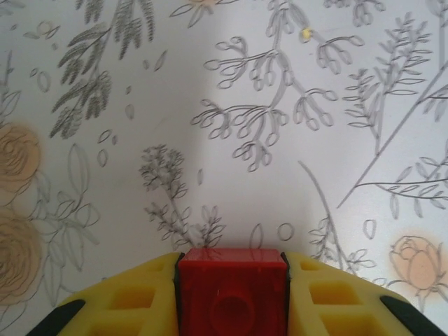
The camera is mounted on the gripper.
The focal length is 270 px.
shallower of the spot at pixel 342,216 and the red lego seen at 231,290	The red lego seen at 231,290.
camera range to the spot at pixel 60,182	110 mm.
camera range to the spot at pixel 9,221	110 mm.
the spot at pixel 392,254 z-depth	97 mm.
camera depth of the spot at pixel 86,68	112 mm.
